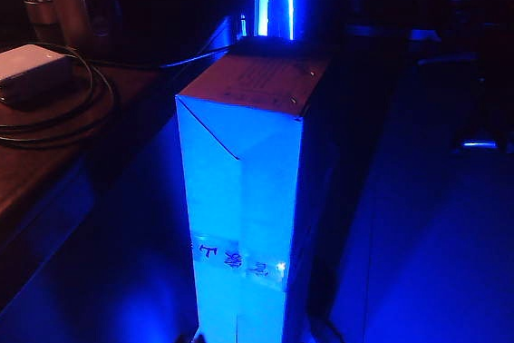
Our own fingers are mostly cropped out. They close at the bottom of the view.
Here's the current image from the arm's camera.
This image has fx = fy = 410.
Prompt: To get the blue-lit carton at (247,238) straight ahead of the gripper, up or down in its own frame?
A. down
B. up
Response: A. down

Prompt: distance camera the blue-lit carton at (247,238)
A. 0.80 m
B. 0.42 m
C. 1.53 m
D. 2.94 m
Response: B. 0.42 m

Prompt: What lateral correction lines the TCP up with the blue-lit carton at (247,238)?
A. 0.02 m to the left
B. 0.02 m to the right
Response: B. 0.02 m to the right

